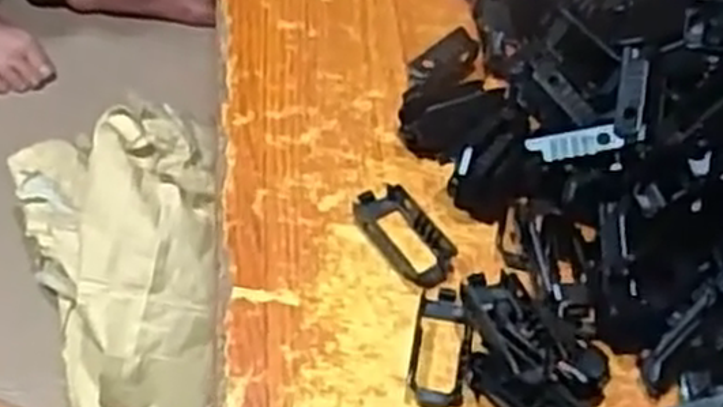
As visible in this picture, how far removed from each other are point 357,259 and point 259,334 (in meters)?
0.05

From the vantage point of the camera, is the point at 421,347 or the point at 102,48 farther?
the point at 102,48

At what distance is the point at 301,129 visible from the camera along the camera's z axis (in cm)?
45.7

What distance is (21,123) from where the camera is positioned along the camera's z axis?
3.987 ft

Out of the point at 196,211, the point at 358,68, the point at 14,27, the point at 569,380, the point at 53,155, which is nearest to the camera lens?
the point at 569,380

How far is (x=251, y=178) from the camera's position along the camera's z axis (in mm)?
439

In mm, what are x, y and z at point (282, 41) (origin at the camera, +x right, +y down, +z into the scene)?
(-38, -79, 493)

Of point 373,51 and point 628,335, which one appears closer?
point 628,335

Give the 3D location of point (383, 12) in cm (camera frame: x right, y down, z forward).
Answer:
(1.1, -9.6, 50.5)

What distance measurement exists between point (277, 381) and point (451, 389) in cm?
6.6

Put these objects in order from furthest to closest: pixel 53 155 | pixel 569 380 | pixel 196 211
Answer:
pixel 53 155 → pixel 196 211 → pixel 569 380

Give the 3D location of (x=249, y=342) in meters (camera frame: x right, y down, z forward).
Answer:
(-0.042, 0.053, 0.391)

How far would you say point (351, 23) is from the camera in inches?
19.69

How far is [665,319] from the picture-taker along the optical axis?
384mm

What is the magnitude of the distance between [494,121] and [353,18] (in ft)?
0.35

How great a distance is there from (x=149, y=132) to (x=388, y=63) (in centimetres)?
46.2

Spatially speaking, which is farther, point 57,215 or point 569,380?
point 57,215

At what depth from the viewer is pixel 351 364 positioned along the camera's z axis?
39.0 cm

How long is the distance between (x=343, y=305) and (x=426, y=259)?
0.04 m

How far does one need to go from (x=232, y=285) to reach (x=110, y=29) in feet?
3.05

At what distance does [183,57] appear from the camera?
1258mm

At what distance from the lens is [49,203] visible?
3.270 feet

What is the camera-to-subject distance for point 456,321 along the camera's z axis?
40.3cm
